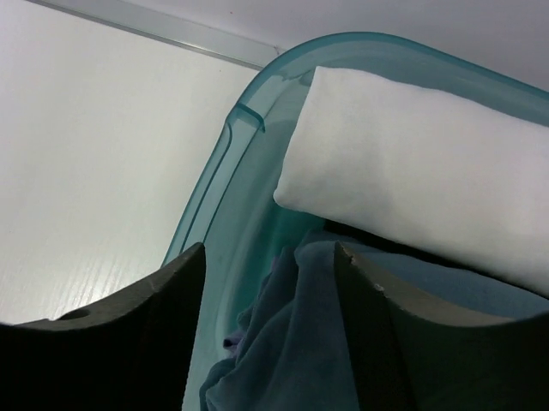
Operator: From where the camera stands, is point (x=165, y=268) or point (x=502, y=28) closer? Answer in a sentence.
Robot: I'd say point (x=165, y=268).
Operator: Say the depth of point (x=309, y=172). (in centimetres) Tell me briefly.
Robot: Estimated at 18.2 cm.
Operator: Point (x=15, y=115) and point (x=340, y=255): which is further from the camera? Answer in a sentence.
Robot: Point (x=15, y=115) is the more distant one.
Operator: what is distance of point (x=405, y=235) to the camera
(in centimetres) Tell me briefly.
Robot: About 18.3 cm from the camera.
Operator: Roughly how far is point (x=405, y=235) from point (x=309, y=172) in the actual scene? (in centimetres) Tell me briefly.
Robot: Roughly 6.3 cm.
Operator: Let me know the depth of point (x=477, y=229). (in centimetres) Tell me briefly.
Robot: 17.4 cm, roughly.
